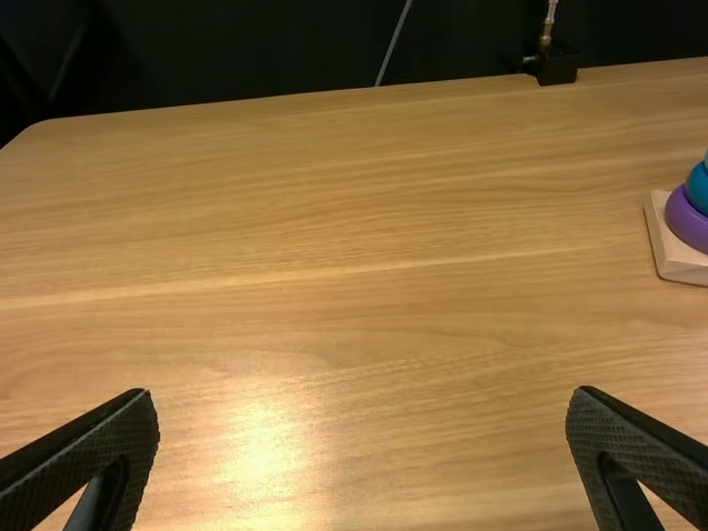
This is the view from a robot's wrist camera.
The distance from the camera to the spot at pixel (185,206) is 40 centimetres.
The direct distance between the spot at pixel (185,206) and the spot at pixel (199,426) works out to 23 centimetres.
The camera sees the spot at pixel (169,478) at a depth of 21 centimetres.
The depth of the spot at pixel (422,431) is 22 centimetres.
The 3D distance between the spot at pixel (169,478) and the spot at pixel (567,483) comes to 19 centimetres.
